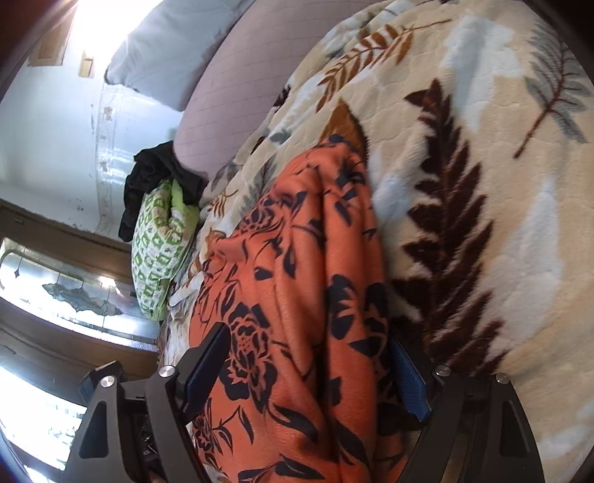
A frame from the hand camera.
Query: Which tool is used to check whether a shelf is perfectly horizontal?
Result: A spirit level
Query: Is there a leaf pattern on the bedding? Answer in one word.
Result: Yes
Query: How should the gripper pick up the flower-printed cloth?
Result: Pinch a raised fold gently and lift slowly
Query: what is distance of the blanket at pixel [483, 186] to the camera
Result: That's 8.1 cm.
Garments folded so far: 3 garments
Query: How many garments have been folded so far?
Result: So far, 3 garments have been folded.
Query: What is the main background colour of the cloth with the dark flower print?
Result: Orange
